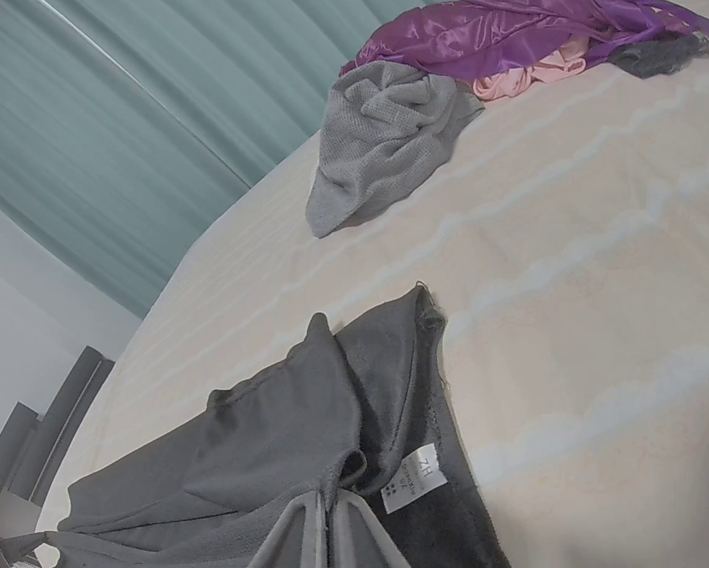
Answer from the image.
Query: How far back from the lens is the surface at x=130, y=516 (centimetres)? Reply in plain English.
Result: 20.3 cm from the camera.
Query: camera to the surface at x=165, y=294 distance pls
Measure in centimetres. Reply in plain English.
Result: That's 104.4 cm.
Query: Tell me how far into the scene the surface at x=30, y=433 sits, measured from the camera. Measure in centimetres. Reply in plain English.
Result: That's 130.8 cm.
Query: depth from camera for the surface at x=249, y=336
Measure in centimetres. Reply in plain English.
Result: It's 32.4 cm away.
